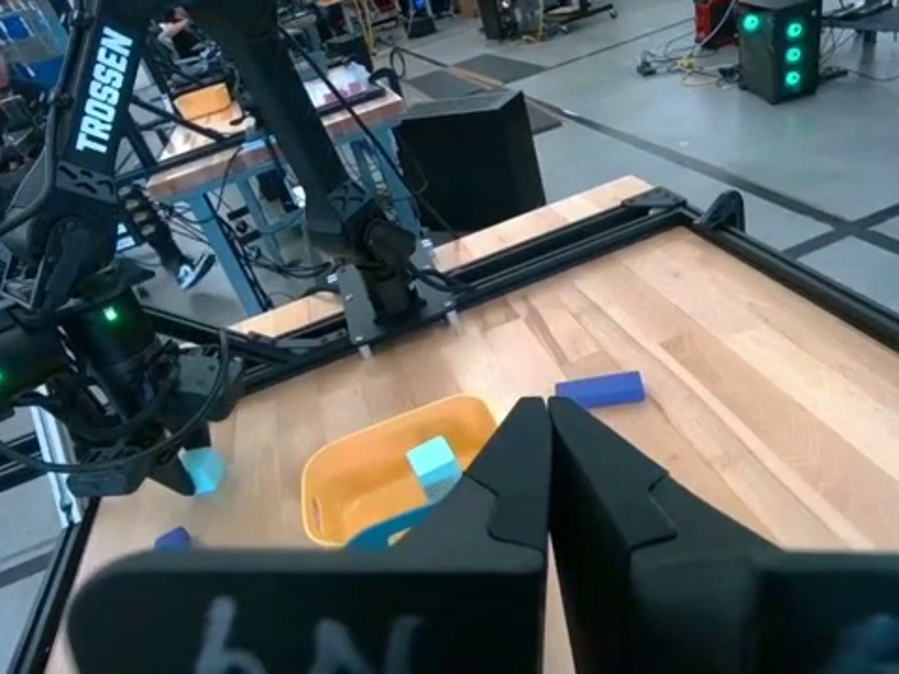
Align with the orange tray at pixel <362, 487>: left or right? left
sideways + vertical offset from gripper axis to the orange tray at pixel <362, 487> left by 11.0 cm, down by 23.8 cm
